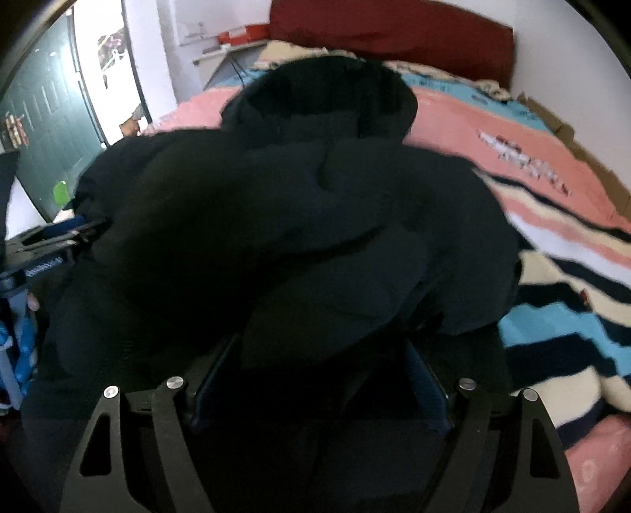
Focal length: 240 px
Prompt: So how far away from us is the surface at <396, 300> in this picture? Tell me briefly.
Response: Its depth is about 10.9 centimetres.

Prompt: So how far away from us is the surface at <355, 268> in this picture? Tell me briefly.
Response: Its depth is about 11.2 centimetres.

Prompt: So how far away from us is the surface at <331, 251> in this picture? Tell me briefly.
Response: Its depth is about 12.0 centimetres.

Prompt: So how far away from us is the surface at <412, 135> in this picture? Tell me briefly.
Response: Its depth is about 39.6 centimetres.

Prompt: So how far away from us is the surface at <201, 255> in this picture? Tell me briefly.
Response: Its depth is about 11.6 centimetres.

